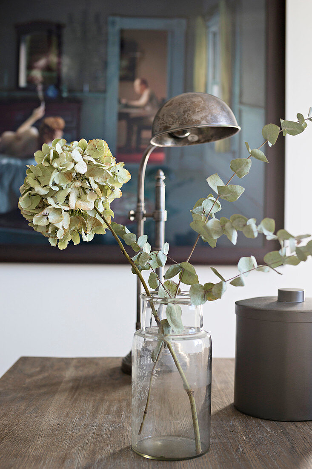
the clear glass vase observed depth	922 millimetres
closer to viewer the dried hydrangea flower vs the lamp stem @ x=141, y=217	the dried hydrangea flower
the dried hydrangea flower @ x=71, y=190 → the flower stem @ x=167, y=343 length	262 millimetres
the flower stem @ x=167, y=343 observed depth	918 millimetres
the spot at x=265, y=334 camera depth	1025 millimetres
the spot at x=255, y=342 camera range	1037 millimetres
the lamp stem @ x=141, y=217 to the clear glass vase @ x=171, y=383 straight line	481 millimetres
